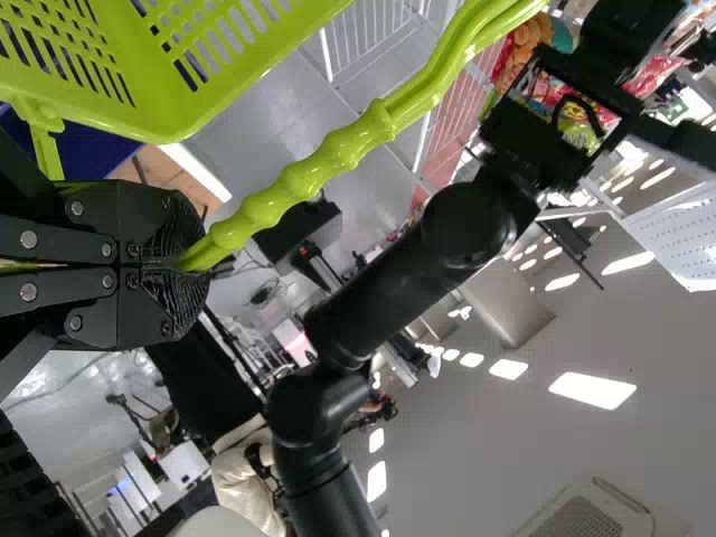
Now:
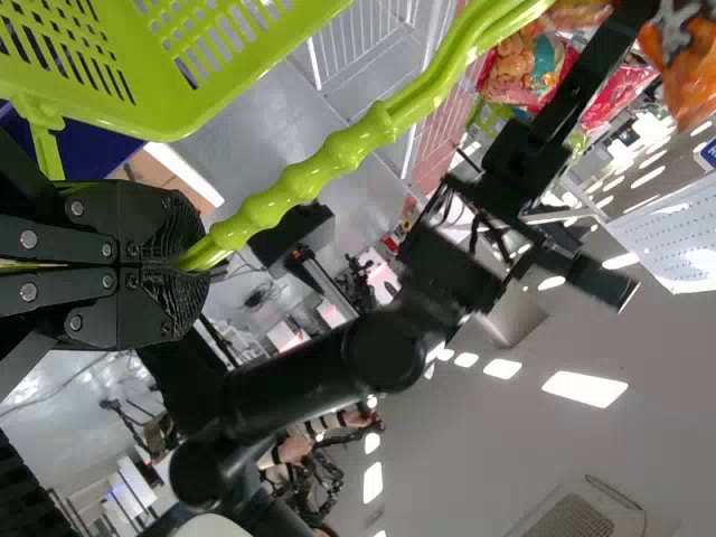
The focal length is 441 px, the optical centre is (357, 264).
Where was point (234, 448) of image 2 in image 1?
moved
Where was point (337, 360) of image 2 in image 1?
moved
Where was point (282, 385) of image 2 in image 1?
moved
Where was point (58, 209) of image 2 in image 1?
on the gripper
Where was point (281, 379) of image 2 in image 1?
moved
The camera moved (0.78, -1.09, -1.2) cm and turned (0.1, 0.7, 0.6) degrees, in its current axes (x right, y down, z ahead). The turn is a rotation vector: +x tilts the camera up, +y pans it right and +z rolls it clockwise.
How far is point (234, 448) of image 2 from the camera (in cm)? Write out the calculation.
In image 1: it moved, so can't triangulate
Estimated depth ≈ 45.9 cm
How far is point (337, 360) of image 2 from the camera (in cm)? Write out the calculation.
In image 1: it moved, so can't triangulate
Estimated depth ≈ 39.2 cm
